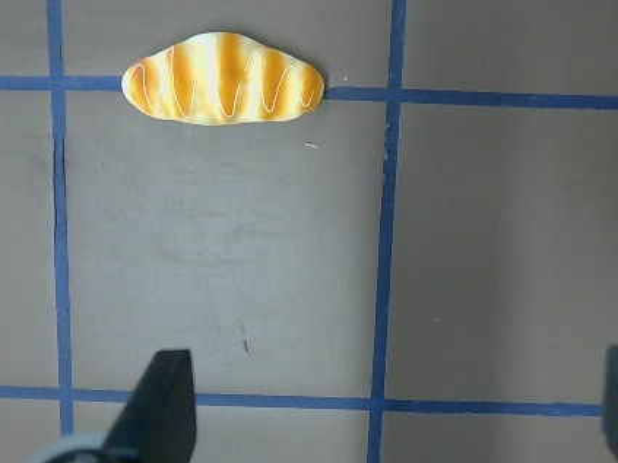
So how far away from us is the spot at 602,276 in this picture, in centimeters? Return JSON. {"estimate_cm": 50}
How much is the distance from the spot at 598,384 to the spot at 285,197, in centimeters? Return JSON. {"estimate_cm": 28}
At what distance from the camera does the spot at 92,154 appear, in centimeters? Return JSON. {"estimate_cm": 50}
camera to the spot at 599,256 distance pls
Measure in centimeters. Return JSON. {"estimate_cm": 50}
